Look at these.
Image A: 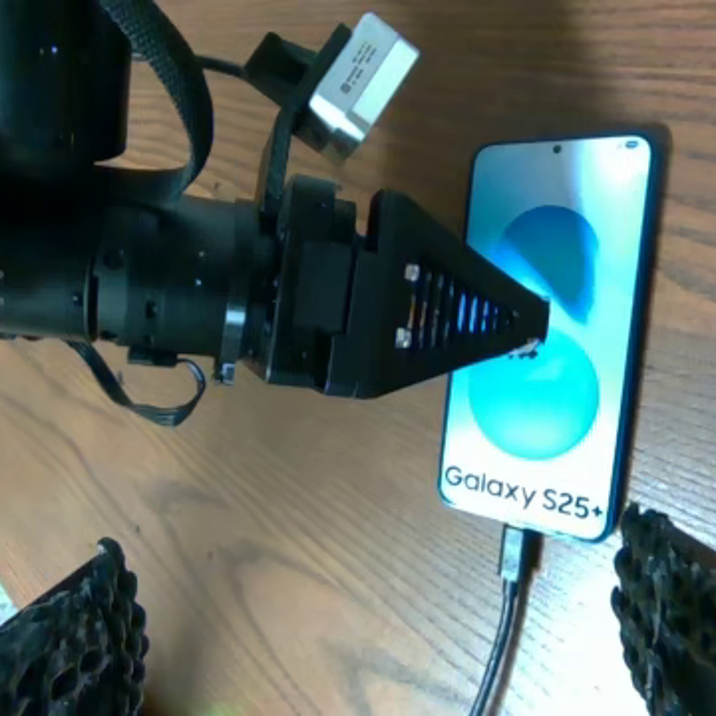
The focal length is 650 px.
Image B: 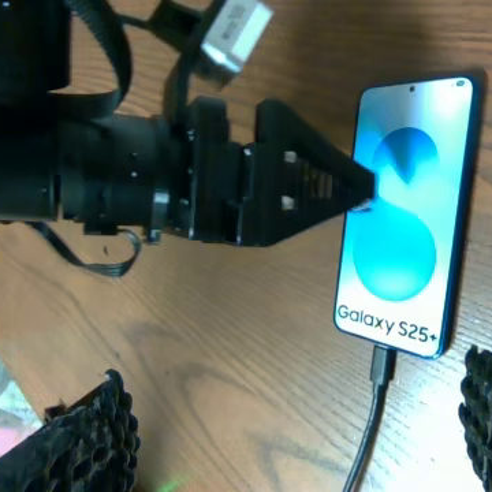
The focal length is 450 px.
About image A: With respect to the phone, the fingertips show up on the left side of the frame.
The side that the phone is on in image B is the right.
